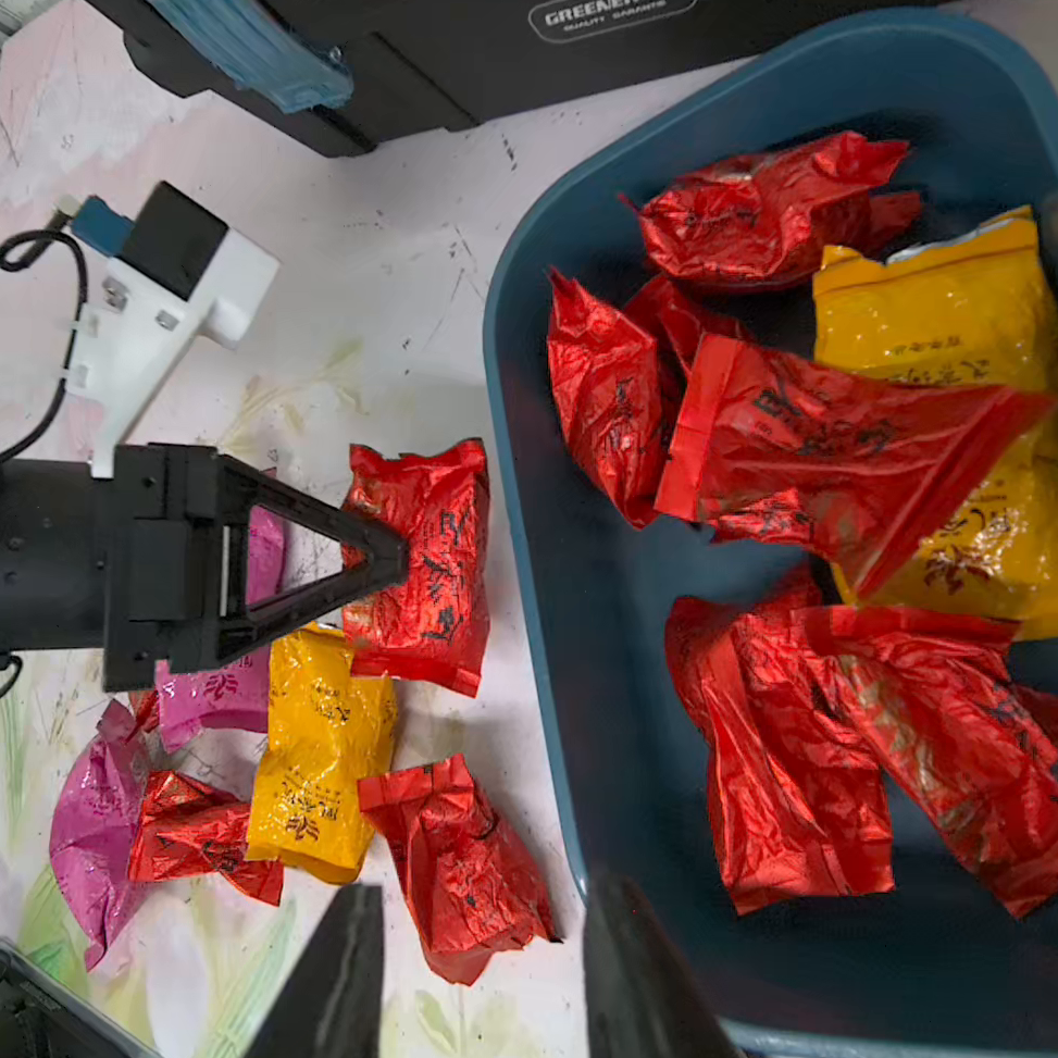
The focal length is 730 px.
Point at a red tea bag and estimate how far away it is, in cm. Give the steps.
Location: (474, 885)
Edges: (403, 887), (516, 838)
Apparent size = sqrt((516 - 403)^2 + (887 - 838)^2) = 123 px
Real size ≈ 4.7 cm
Depth = focal length * real size / apparent size = 730 * 4.7 / 123 = 27.9 cm
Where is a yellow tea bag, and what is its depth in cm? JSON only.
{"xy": [328, 713], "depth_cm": 31.9}
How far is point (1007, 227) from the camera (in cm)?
18.9
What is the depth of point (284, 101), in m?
0.323
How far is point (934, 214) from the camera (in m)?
0.239
